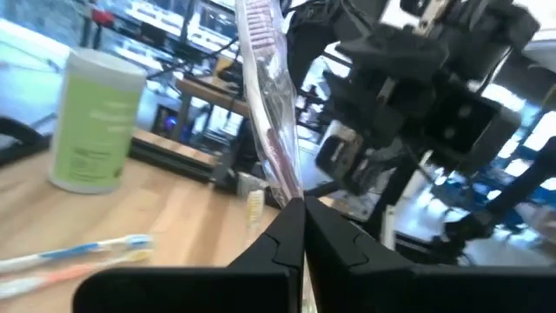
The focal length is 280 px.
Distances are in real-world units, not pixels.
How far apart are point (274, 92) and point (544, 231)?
558.2cm

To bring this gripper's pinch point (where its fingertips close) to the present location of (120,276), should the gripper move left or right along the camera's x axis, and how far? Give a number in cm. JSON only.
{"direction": "left", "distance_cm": 3.0}

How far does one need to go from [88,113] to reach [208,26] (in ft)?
13.016

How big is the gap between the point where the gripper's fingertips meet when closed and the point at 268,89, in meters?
0.057

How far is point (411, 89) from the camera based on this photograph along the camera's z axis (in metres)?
0.219

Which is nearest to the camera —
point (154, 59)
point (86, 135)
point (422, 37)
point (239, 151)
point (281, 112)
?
point (281, 112)

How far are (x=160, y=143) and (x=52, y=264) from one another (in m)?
0.462

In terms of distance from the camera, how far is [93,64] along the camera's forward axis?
0.390 m

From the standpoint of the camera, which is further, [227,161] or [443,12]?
[227,161]

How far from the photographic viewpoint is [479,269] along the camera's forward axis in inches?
1.39

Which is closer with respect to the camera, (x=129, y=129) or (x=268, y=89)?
(x=268, y=89)

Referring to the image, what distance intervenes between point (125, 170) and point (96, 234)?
207 millimetres

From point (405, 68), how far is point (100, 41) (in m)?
4.588

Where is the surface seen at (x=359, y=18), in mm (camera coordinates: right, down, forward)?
(123, -217, 432)

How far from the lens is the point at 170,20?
12.729 feet

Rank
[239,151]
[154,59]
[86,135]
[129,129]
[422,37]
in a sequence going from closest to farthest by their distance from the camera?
[422,37] → [86,135] → [129,129] → [239,151] → [154,59]

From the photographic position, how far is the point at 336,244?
0.068 meters

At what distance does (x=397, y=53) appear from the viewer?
0.196 meters

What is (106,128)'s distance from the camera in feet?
1.403

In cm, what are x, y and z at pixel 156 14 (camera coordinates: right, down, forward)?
(-170.9, -201.2, 387.7)

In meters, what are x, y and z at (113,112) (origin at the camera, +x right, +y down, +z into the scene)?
(-0.252, -0.070, 0.422)

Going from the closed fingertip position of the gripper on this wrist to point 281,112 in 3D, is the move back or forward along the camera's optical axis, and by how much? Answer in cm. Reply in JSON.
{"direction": "forward", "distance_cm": 1.9}

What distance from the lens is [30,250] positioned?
12.95 inches

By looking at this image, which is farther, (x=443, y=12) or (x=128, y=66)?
(x=128, y=66)

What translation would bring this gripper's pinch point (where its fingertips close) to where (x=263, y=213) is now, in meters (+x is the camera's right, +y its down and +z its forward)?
(-0.046, 0.103, 0.522)

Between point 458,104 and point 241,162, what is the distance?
0.500 metres

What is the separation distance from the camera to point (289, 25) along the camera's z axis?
1.685ft
